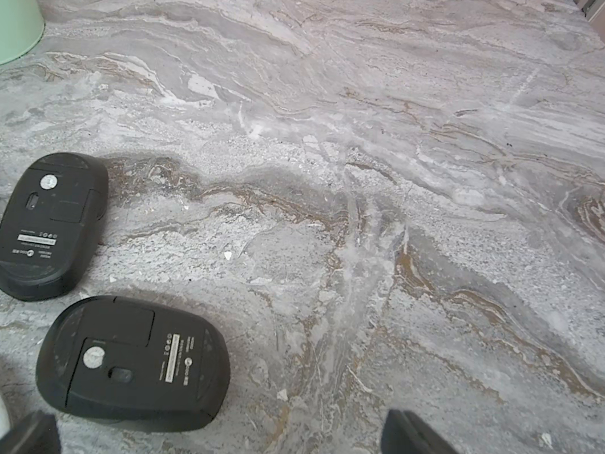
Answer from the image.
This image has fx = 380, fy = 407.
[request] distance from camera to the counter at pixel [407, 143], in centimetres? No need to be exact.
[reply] 35 cm
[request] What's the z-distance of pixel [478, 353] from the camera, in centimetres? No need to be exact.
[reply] 26 cm
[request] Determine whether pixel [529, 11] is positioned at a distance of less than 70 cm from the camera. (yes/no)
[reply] Yes
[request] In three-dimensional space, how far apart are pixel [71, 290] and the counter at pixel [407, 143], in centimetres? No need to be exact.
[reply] 28 cm
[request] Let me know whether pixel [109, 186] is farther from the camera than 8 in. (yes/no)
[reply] Yes
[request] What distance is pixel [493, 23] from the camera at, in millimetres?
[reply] 478 mm
